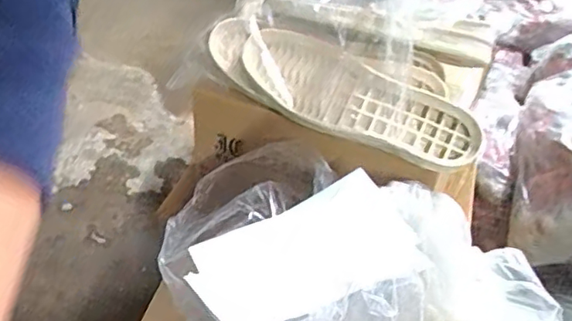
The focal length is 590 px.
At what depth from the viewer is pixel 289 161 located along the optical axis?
28.48 inches

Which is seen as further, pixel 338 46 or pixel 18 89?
pixel 338 46

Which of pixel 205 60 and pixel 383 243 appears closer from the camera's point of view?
pixel 383 243

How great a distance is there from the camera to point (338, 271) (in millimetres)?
627

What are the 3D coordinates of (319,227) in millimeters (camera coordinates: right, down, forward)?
(36, 72, 641)

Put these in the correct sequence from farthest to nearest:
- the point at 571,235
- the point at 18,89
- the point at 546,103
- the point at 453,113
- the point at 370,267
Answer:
the point at 546,103, the point at 571,235, the point at 453,113, the point at 370,267, the point at 18,89

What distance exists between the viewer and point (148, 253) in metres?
1.357

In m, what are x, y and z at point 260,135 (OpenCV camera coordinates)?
(-0.033, -0.032, 0.764)

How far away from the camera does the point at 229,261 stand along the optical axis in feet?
2.114

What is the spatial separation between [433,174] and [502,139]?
45.1cm

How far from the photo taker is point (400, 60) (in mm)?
753

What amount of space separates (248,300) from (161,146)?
107.6 centimetres

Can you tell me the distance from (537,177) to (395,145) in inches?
17.81

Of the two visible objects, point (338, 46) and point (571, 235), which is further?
point (571, 235)

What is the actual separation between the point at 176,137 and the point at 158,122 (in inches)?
3.48

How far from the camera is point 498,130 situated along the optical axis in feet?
3.651

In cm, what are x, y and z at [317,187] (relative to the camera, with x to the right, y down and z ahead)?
(3.6, 3.1, 68.1)

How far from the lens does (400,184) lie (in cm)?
65.9

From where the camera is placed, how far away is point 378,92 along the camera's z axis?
0.711 meters

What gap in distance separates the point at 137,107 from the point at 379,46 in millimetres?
1191

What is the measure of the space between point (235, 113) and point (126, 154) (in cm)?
92.3

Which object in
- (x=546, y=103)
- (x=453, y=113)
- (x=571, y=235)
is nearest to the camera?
(x=453, y=113)

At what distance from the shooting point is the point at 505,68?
4.988ft
